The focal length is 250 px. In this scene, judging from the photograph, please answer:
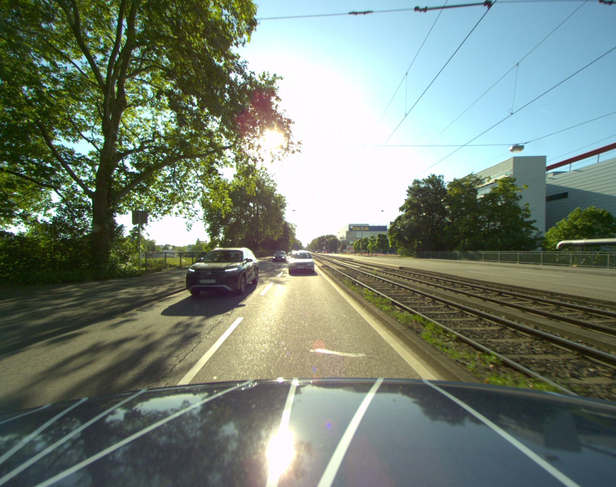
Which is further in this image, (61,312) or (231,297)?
(231,297)

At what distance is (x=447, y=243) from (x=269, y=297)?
135 feet

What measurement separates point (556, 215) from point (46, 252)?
100.0 m

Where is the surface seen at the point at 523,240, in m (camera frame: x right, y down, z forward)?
(27.11, -0.29, 33.27)

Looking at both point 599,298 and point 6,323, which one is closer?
point 6,323

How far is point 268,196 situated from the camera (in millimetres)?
44986

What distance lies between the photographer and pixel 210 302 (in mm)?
7961

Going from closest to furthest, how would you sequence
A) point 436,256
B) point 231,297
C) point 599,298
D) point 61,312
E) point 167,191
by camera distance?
point 61,312 < point 231,297 < point 599,298 < point 167,191 < point 436,256

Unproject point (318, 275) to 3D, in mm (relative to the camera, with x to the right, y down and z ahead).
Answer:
(655, 2155, 17024)

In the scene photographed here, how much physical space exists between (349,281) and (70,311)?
11054 millimetres

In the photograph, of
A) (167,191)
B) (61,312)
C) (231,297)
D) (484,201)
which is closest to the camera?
(61,312)

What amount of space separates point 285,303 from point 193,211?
53.4ft

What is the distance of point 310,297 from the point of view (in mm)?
9194

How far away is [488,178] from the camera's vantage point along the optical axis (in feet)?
128

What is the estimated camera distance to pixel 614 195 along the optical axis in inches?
2313

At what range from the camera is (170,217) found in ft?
69.3

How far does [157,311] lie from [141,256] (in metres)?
11.8

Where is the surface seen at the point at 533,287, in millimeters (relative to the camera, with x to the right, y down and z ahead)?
(10307, 2057, 12031)

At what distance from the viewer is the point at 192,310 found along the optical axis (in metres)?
6.91

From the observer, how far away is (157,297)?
828 cm

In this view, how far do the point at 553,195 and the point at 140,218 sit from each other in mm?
96972

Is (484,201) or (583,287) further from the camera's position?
(484,201)

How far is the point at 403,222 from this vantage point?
55.6 metres
